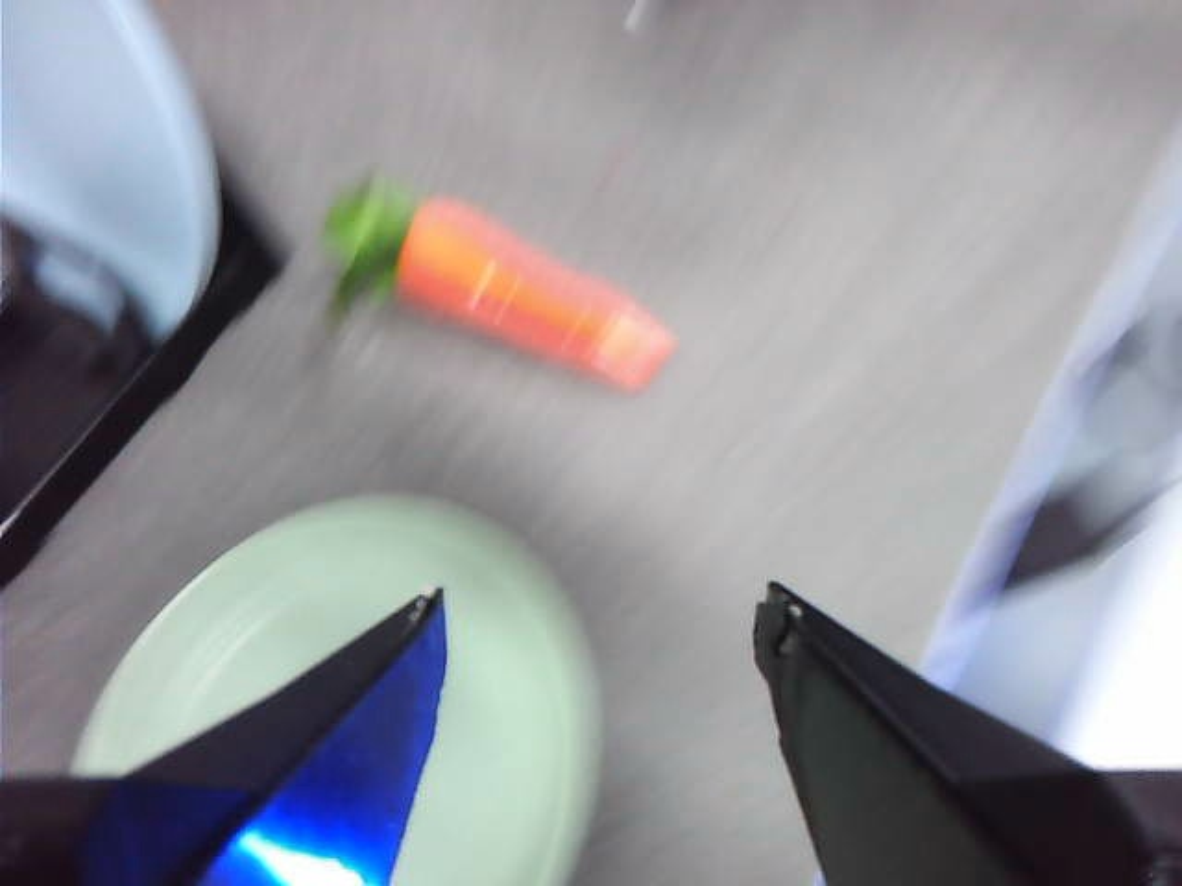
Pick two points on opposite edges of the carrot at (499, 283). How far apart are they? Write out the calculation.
True size ≈ 17.7 cm
Edges: (328, 240), (659, 324)
Size in pixels = √((659 - 328)² + (324 - 240)²) = 341 px
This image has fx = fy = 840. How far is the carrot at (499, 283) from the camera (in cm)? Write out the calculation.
Depth = focal length × true size / size in pixels = 840 × 17.7 / 341 = 43.6 cm
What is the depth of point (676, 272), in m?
0.441
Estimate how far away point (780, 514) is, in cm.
37.6
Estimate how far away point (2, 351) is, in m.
0.466
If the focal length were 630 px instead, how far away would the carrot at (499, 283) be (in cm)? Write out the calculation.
Depth = focal length × true size / size in pixels = 630 × 17.7 / 341 = 32.7 cm
